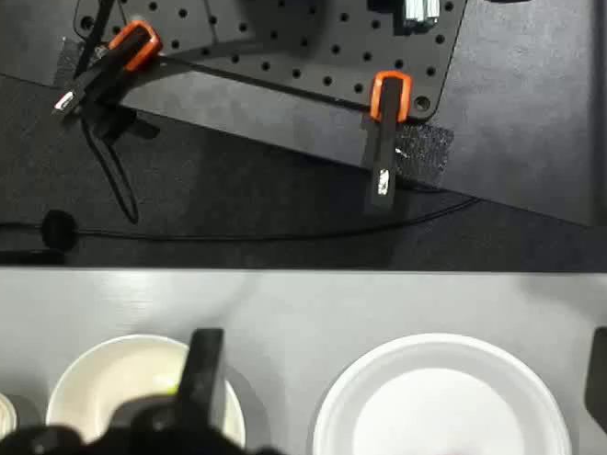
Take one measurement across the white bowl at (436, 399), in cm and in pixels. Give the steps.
True span ≈ 21.6 cm
Edge pixels: (316, 425), (560, 413)
Apparent span = sqrt((560 - 316)^2 + (425 - 413)^2) = 244 px
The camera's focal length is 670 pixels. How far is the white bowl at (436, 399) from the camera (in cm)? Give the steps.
Distance from the camera = focal length * true span / apparent span = 670 * 21.6 / 244 = 59.3 cm
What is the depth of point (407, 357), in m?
0.62
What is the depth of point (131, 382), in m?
0.65
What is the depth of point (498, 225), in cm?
142.1
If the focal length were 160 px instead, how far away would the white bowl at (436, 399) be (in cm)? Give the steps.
Distance from the camera = focal length * true span / apparent span = 160 * 21.6 / 244 = 14.2 cm
